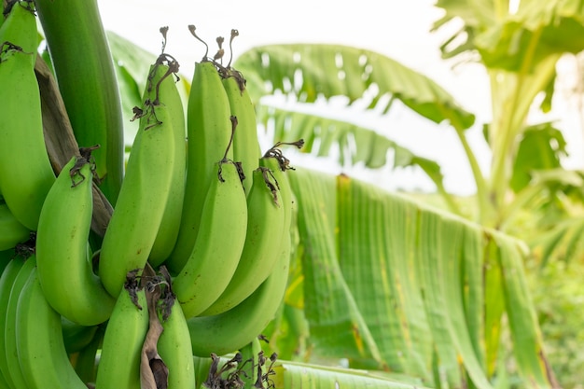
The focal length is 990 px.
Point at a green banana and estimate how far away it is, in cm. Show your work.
Position in the image: (140, 193)
Edge pixels: (114, 296), (168, 74)
Apparent size = √((168 - 114)² + (296 - 74)²) = 228 px
Actual size ≈ 17.0 cm
Distance = focal length · actual size / apparent size = 990 · 17.0 / 228 = 73.8 cm
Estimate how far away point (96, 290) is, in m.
0.755
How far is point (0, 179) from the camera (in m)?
0.732
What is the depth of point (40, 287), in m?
0.747
